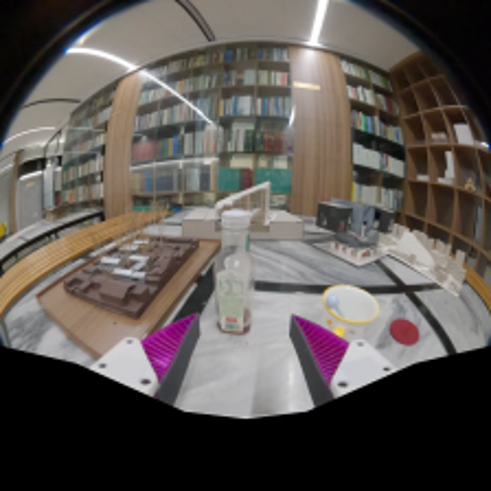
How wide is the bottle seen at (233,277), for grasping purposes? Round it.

approximately 5 cm

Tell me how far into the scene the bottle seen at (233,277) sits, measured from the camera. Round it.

approximately 28 cm

